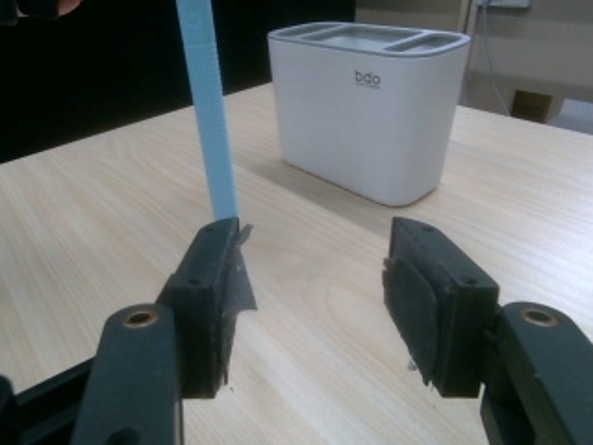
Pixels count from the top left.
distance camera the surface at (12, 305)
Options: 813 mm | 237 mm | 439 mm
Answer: 237 mm
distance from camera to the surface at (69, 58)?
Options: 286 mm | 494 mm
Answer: 494 mm
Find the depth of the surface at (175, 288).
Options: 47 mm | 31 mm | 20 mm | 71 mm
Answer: 71 mm
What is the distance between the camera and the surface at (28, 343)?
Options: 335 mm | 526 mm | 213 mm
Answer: 213 mm
